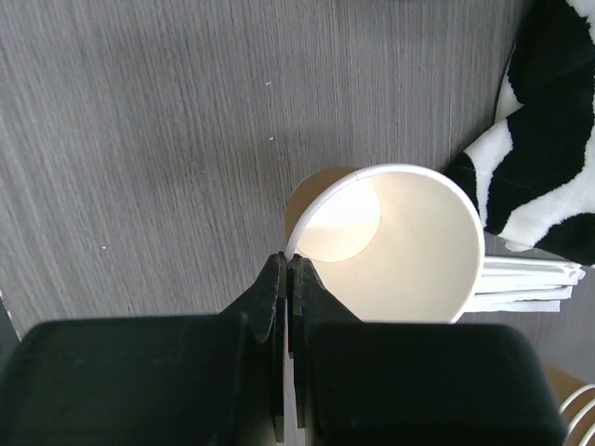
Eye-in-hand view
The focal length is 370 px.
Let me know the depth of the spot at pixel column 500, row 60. The camera is 30.4 centimeters from the spot at pixel column 500, row 60.
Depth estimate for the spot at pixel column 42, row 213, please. Around 20.2 centimeters.
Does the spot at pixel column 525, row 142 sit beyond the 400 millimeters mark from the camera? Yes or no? No.
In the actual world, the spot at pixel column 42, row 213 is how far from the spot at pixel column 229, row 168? About 10.9 centimeters, straight-line.
